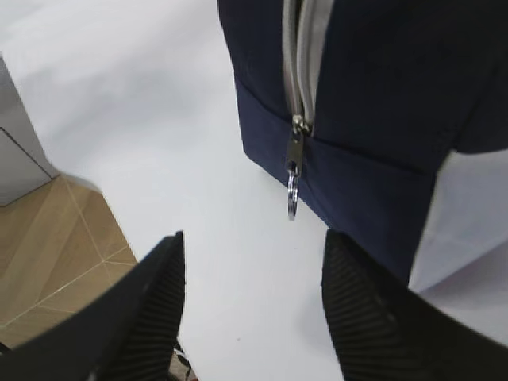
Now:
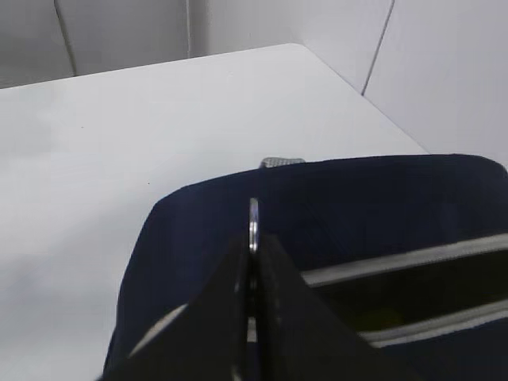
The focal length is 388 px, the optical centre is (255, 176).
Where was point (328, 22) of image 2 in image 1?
out of view
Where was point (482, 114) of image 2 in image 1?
out of view
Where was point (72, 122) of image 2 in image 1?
out of view
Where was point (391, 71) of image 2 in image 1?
out of view
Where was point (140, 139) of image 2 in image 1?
out of view
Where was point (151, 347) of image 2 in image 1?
on the gripper
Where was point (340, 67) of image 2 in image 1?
out of view
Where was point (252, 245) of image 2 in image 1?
on the gripper
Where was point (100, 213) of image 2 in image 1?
[167, 26]
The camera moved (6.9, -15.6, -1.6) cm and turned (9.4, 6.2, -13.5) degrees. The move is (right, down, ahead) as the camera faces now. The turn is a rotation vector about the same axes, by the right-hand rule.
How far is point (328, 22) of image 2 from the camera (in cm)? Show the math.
Same point in image 1: out of view, so can't triangulate
Depth ≈ 68.5 cm
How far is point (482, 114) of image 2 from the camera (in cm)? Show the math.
Same point in image 1: out of view, so can't triangulate
Depth ≈ 47.5 cm
